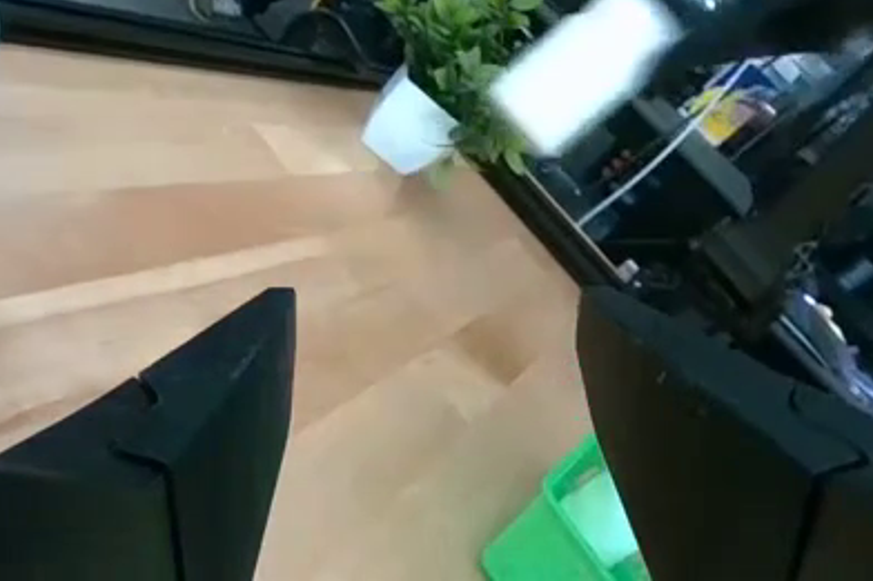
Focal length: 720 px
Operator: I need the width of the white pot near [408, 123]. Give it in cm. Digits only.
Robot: 6.8
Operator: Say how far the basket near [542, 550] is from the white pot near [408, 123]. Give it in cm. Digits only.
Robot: 35.1
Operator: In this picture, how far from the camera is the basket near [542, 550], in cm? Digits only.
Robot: 30.8
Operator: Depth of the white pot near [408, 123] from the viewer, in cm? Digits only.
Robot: 58.8
